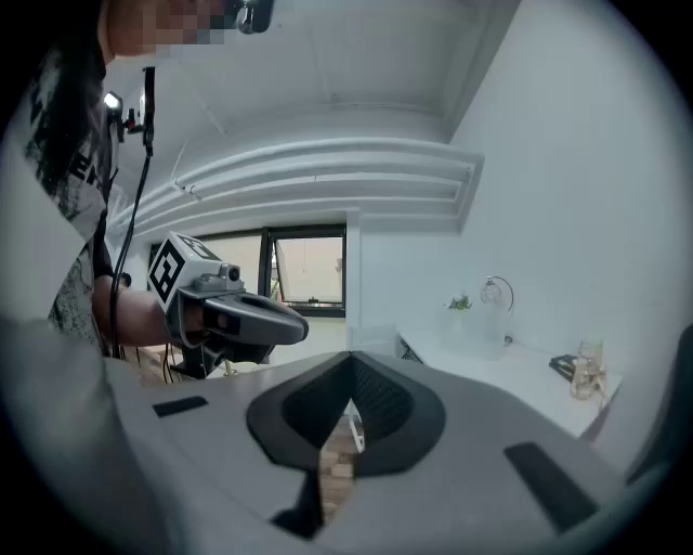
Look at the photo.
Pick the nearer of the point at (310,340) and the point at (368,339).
Pretty sure it's the point at (368,339).
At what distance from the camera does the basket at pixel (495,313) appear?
Roughly 0.82 metres from the viewpoint.
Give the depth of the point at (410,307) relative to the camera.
Roughly 1.29 metres.
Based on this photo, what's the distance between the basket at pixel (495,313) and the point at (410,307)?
About 0.63 metres, straight-line.
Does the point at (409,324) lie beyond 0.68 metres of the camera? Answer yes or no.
Yes
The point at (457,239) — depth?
I'd estimate 1.31 metres.
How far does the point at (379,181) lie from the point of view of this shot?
Looks like 1.29 metres.
